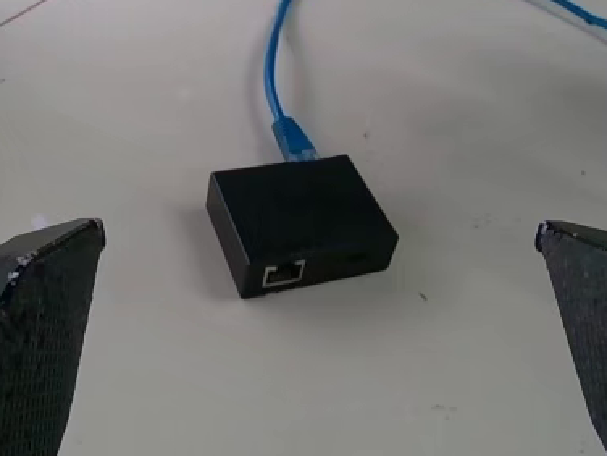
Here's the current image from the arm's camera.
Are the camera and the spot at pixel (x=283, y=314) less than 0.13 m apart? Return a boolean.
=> False
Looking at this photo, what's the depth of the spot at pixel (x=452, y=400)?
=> 0.182 m.
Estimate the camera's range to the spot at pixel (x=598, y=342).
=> 0.089 m.
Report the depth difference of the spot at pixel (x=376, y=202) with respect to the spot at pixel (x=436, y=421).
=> 0.032 m.
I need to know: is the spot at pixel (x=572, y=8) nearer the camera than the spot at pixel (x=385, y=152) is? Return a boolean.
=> False
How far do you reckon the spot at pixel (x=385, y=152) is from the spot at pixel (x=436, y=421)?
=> 0.109 m.
